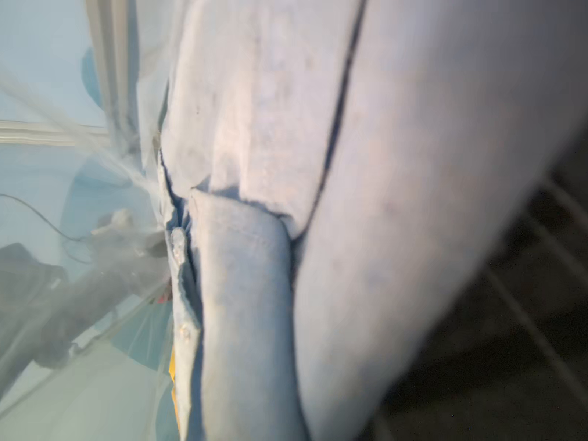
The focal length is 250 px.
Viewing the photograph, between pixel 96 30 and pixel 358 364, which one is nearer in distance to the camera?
pixel 358 364

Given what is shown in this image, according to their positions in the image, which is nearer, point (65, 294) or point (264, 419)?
point (264, 419)

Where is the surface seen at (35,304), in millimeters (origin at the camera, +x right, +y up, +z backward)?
(-287, -87, -293)

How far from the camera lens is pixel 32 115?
51.9cm

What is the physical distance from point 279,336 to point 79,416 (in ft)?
2.466

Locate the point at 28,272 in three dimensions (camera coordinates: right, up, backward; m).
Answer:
(-0.297, -0.054, -0.295)

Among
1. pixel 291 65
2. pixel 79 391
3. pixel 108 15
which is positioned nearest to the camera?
pixel 291 65

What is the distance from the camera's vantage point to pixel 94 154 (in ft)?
1.992

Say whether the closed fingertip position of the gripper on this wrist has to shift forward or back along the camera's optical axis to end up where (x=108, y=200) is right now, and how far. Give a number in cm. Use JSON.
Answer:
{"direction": "forward", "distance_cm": 52.4}

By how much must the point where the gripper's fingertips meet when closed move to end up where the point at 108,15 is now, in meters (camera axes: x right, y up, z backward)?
(-0.183, 0.229, -0.142)

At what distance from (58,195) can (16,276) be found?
370mm

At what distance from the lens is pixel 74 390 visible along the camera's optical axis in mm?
551

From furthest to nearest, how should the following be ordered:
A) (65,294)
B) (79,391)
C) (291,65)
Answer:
(79,391), (65,294), (291,65)

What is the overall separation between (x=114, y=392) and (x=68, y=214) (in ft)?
1.276

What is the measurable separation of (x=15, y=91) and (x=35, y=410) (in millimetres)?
556

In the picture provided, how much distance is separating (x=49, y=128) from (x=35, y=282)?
16.12 inches

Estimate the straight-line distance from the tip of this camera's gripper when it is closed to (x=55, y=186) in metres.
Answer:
0.720

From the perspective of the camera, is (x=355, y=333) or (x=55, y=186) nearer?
(x=355, y=333)

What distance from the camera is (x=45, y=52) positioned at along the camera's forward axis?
0.371 m

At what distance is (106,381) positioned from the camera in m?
0.582

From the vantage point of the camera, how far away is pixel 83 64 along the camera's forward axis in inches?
15.72

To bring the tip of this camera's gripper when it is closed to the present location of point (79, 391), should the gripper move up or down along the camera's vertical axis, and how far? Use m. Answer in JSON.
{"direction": "down", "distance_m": 0.288}

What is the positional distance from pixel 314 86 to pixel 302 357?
60 mm

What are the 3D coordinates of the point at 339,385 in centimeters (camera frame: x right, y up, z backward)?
(1.1, -3.5, -5.7)

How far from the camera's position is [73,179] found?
585 millimetres

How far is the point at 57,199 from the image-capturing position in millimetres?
569

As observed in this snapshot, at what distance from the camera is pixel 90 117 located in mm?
549
